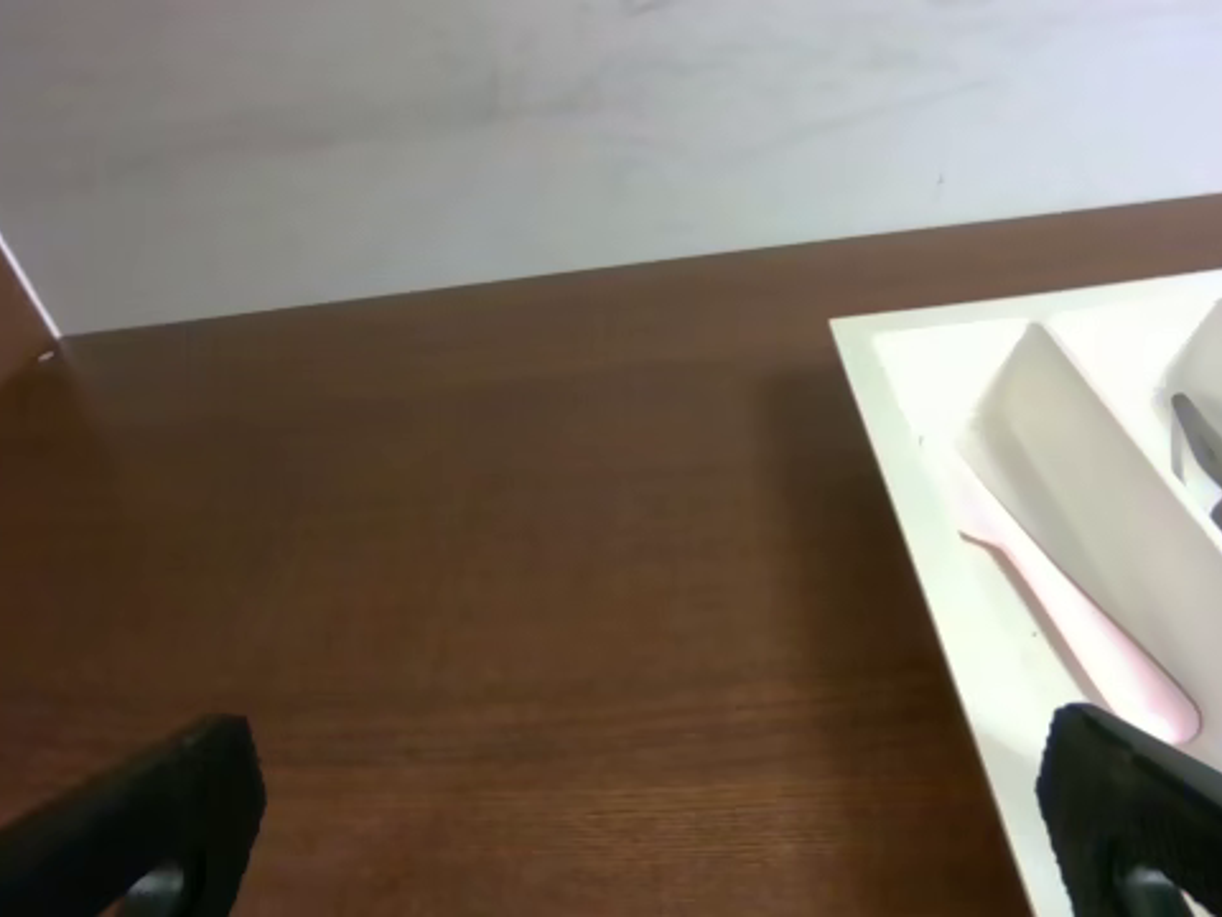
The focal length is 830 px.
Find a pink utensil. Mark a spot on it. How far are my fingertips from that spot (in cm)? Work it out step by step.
Where the fingertips would meet: at (648, 753), depth ≈ 9.5 cm
Pink utensil: at (1131, 683), depth ≈ 27.1 cm
Ahead = object depth - fingertip depth = 27.1 - 9.5 = 17.6 cm
Right of the fingertips ≈ 15.8 cm
Down from the fingertips ≈ 4.0 cm
Distance = sqrt(ahead^2 + right^2 + down^2) = sqrt(17.6^2 + 15.8^2 + 4.0^2) = 24.0 cm
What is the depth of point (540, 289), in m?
0.599
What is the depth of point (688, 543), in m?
0.360
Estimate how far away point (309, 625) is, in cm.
35.3
